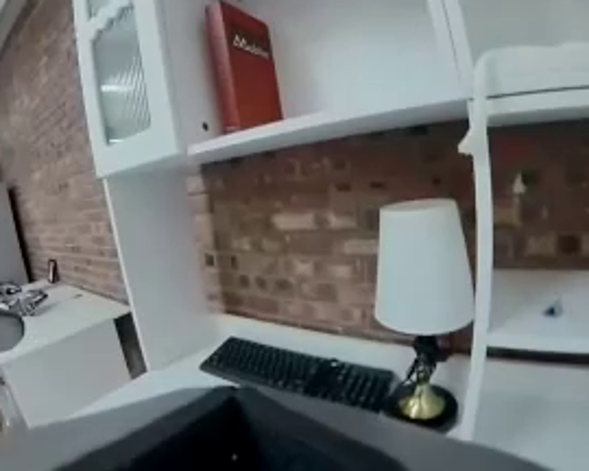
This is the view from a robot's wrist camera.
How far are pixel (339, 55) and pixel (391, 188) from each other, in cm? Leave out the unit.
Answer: 27.7
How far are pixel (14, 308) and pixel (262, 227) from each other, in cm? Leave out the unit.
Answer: 125.3
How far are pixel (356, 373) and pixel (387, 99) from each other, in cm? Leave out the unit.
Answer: 53.3
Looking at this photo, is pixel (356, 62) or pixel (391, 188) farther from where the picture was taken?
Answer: pixel (391, 188)
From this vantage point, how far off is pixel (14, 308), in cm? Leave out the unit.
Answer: 114.8
